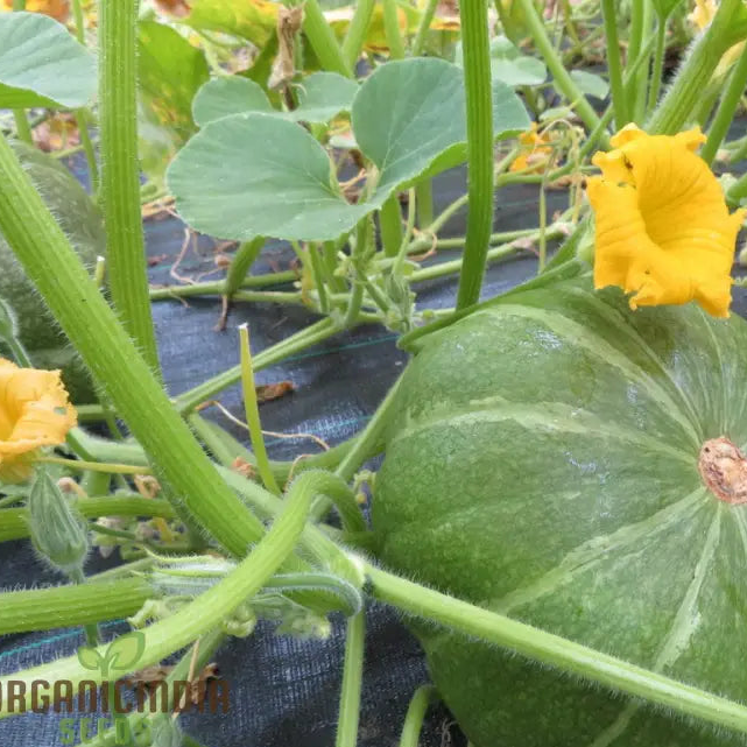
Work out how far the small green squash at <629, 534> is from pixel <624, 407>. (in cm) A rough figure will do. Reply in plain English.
It's about 6 cm.
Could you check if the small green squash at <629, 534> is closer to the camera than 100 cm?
Yes
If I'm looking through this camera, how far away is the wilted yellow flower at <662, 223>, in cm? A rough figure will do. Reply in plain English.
Maybe 54 cm.
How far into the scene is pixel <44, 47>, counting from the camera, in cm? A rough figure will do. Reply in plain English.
Depth: 58 cm.
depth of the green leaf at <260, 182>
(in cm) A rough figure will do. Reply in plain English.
Roughly 57 cm from the viewpoint.
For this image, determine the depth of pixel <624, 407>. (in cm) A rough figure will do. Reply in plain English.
I'd estimate 54 cm.
